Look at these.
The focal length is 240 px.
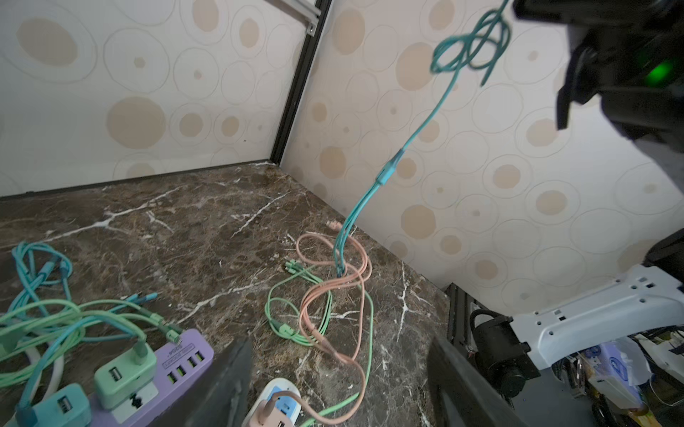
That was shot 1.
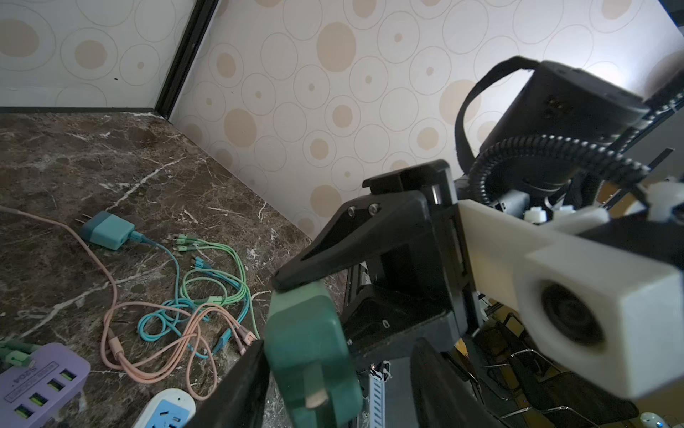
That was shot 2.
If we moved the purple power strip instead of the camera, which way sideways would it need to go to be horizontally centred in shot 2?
right

